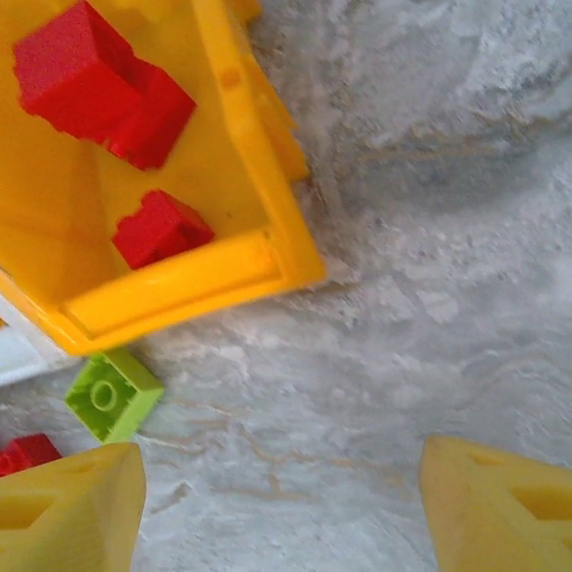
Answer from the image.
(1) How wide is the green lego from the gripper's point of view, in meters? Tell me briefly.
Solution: Somewhere near 0.036 metres.
